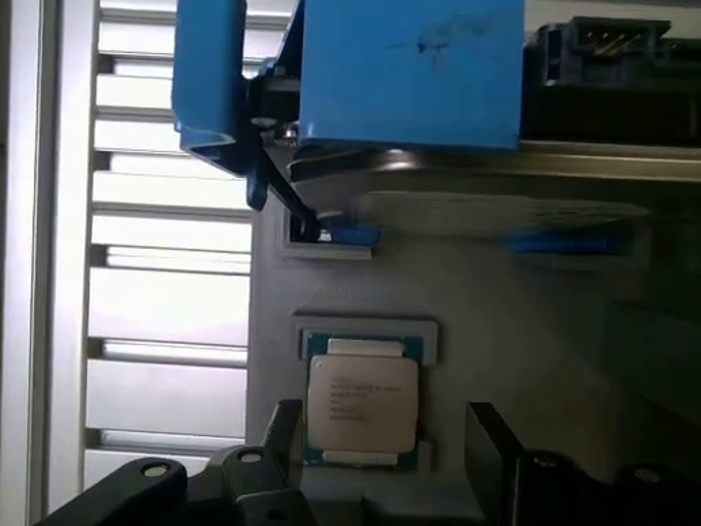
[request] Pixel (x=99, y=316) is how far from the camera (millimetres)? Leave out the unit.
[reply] 225
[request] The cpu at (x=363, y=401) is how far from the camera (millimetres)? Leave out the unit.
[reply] 205
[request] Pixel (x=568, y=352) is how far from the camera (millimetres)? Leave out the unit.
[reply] 217
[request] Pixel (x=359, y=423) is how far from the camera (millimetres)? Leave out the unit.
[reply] 206
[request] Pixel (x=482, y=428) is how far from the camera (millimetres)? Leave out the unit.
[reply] 125
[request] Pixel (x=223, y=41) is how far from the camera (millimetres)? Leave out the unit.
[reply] 57
